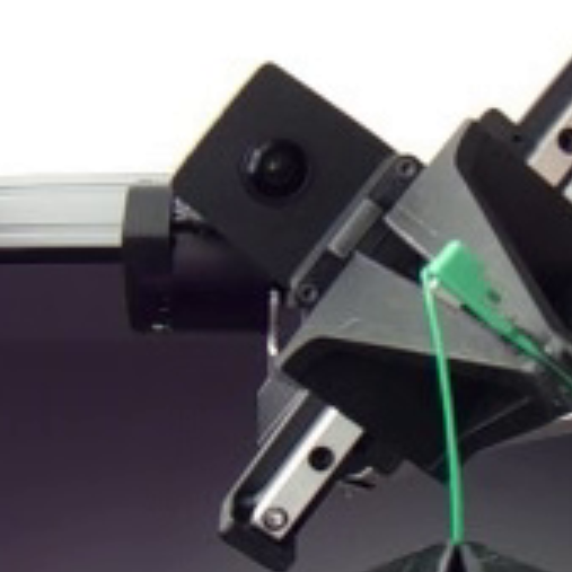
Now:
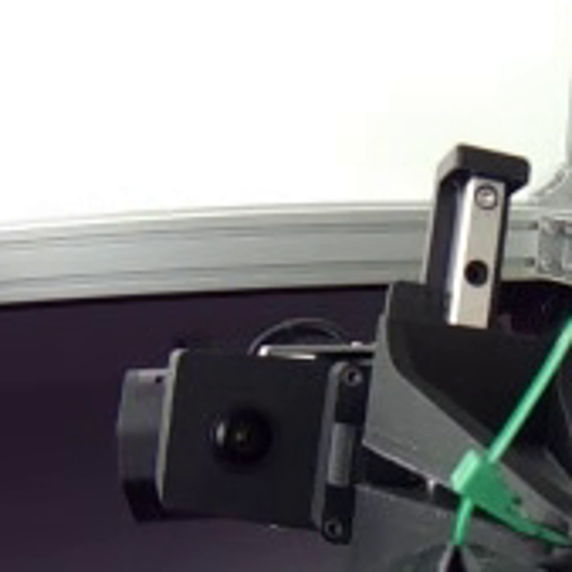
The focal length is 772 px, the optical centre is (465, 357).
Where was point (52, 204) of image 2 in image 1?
[82, 152]
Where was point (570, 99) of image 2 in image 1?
out of view
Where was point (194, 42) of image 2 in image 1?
out of view
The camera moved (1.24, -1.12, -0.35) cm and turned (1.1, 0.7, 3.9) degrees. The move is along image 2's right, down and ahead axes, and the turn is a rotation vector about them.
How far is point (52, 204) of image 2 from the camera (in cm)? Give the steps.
In image 1: (82, 152)
Lens distortion: too large to triangulate
Depth by eye ≈ 70.0 cm
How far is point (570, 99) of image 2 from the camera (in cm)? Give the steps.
In image 1: out of view, so can't triangulate
Depth by eye ≈ 79.1 cm
